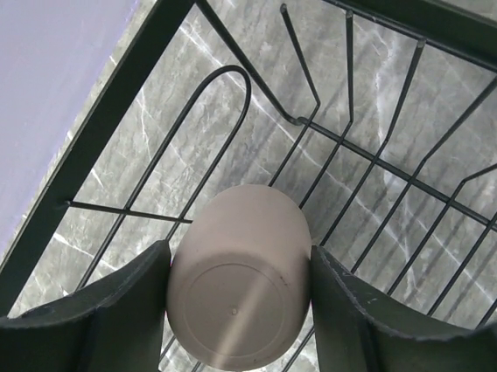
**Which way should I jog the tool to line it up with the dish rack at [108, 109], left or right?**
left

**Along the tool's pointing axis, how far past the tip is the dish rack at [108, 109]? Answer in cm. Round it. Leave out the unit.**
3

